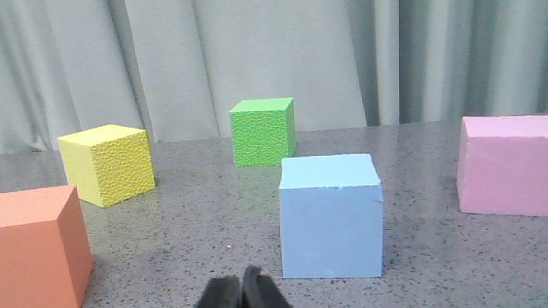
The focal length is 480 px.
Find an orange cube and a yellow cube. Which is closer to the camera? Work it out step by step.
Orange cube: pixel (19, 256), depth ≈ 26.9 cm
Yellow cube: pixel (109, 164), depth ≈ 43.9 cm
Depths: 26.9 < 43.9
Closer: orange cube
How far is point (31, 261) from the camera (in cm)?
27.2
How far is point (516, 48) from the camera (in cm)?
59.1
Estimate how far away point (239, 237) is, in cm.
36.2
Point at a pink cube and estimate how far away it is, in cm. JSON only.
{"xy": [506, 164], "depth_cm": 33.9}
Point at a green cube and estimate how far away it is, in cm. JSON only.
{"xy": [263, 131], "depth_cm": 50.1}
